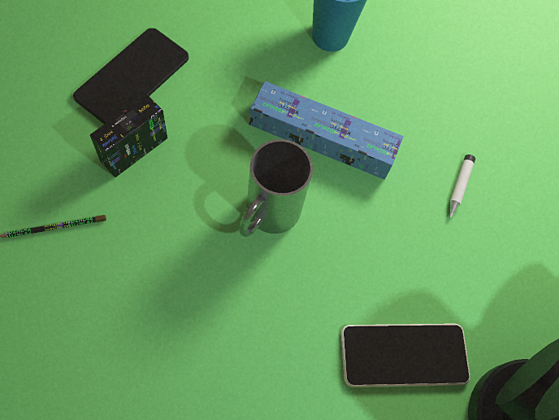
### Tell me the distance from the viewpoint to the marker seen at (461, 183). [cm]
80.2 centimetres.

### In this picture, how far from the camera is the mug seen at (278, 176), in cm?
77.0 centimetres.

### Distance of the phone seen at (405, 355) from the lens, in cm?
71.4 centimetres.

### From the camera's point of view, is the surface at (240, 227) more than 35 centimetres away?
Yes.

### i need the depth for the pencil seen at (54, 226)
[cm]
74.1 centimetres.

### Tell which is farther away: the surface at (257, 200) or the surface at (325, 147).
The surface at (325, 147).

